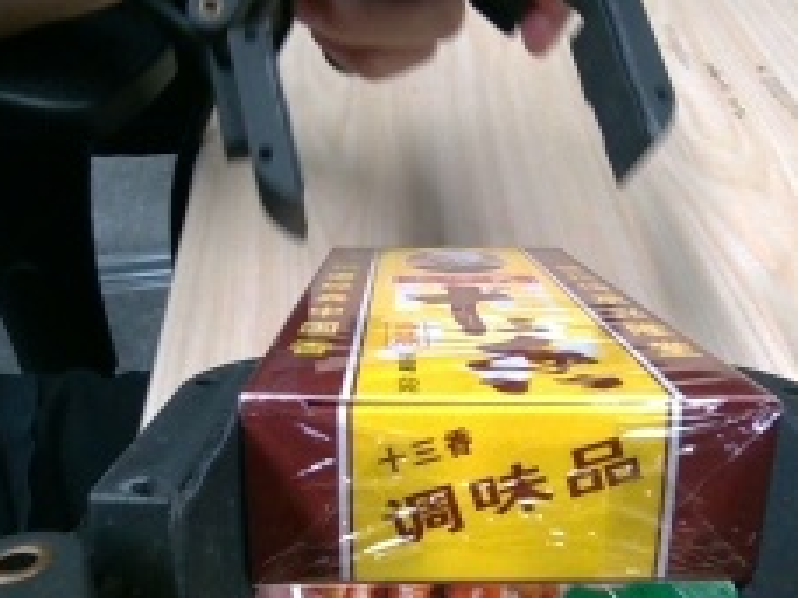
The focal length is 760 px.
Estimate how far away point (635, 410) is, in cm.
7.4
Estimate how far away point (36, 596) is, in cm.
5.7
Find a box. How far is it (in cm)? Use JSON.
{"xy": [509, 445], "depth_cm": 7.3}
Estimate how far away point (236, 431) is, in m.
0.072
